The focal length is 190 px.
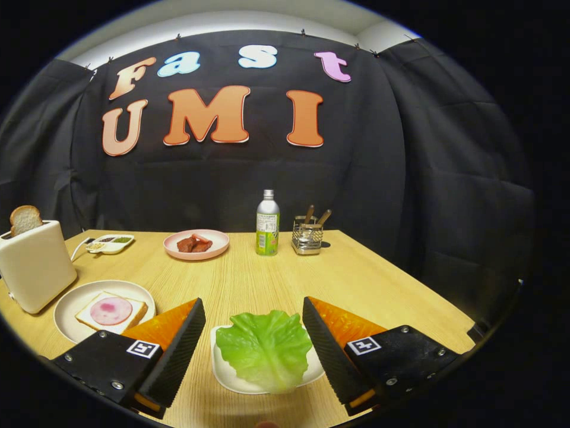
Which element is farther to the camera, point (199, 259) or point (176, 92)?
point (176, 92)

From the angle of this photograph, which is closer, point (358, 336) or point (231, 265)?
point (358, 336)

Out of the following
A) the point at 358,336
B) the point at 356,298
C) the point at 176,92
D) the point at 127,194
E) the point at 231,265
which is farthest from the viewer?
the point at 127,194

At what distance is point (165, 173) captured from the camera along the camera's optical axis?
70.8 cm

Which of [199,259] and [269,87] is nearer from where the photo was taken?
[199,259]

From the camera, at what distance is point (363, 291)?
354 millimetres

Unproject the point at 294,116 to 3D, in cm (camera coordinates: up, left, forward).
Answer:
(45.9, -5.4, 71.5)

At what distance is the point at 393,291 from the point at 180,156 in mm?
893

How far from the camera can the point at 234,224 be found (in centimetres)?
79.6

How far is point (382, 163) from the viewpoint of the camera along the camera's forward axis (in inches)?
29.63

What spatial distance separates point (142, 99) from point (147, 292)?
0.994 meters

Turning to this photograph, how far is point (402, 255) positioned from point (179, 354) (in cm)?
95.0

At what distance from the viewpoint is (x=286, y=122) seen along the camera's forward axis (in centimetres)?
71.8

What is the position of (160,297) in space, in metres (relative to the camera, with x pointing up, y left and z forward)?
(-0.180, 0.226, 0.277)

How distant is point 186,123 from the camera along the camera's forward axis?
2.179 feet

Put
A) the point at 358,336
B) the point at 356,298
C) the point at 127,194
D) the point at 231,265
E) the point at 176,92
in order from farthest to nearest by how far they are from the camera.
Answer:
1. the point at 127,194
2. the point at 176,92
3. the point at 231,265
4. the point at 356,298
5. the point at 358,336

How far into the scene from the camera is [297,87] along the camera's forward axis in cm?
67.9

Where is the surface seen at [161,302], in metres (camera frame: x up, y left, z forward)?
(-0.183, 0.214, 0.263)

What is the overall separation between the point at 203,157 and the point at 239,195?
23.9 cm

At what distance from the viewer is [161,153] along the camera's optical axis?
683mm

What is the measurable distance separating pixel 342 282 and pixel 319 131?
66.2 cm

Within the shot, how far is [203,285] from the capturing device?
0.349 m

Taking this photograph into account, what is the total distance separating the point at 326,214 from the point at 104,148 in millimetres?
1107
